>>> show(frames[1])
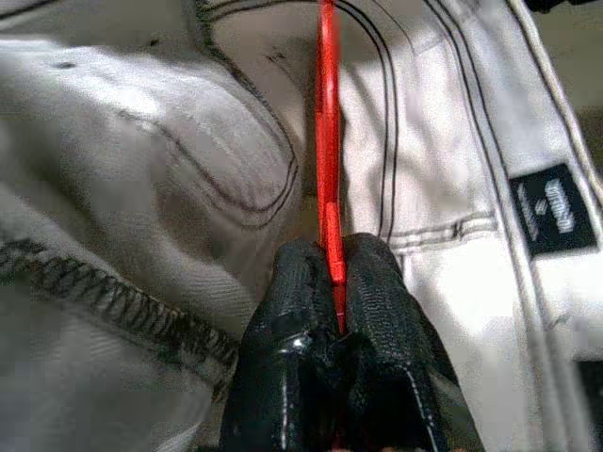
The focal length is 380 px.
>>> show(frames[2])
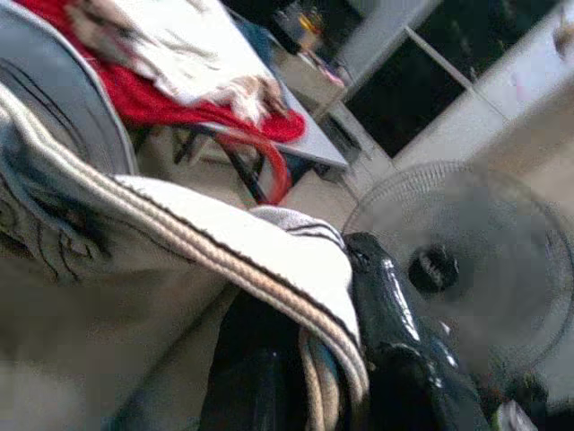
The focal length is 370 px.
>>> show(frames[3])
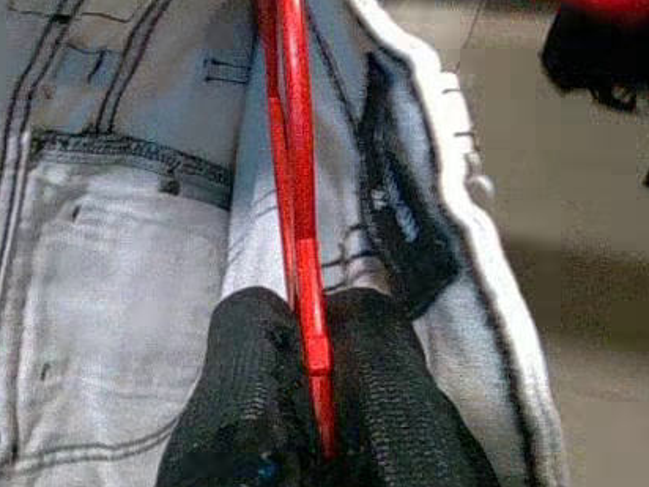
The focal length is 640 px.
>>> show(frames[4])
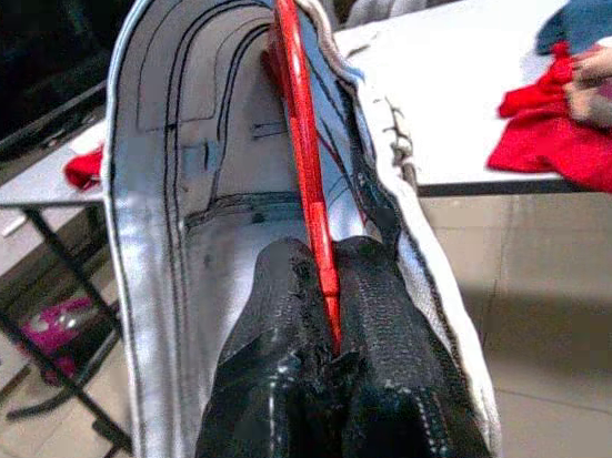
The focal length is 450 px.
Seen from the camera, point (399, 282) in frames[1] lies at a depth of 6.8 cm.
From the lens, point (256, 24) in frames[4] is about 14.0 cm away.
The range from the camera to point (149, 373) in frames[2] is 9.4 cm.
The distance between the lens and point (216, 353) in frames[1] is 8.1 cm.
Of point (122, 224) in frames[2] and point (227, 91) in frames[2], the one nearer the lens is point (122, 224) in frames[2].
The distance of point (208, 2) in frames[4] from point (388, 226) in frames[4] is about 8.5 cm.
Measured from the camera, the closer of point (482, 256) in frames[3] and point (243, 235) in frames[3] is point (482, 256) in frames[3].
